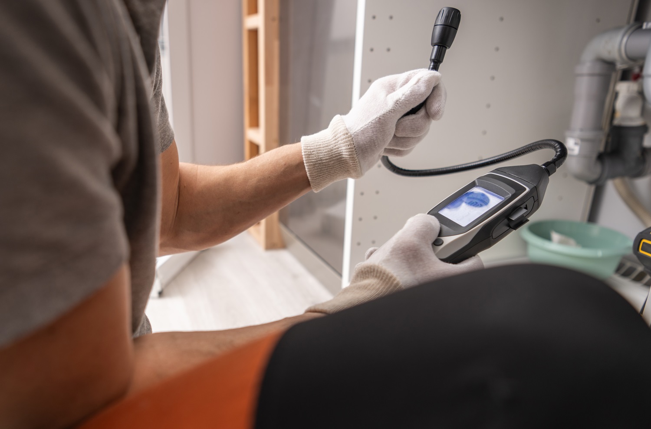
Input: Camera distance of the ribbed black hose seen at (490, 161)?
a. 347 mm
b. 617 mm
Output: b.
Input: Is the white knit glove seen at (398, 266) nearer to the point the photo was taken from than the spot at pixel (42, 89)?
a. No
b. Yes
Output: a.
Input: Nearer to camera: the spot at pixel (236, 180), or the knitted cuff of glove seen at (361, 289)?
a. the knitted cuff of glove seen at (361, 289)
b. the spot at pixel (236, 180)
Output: a.
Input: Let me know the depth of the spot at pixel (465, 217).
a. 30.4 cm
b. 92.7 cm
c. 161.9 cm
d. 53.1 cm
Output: d.
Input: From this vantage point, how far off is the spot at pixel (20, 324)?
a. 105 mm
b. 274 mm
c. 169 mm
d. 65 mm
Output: b.
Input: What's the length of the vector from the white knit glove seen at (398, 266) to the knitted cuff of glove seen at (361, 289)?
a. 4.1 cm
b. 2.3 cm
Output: a.
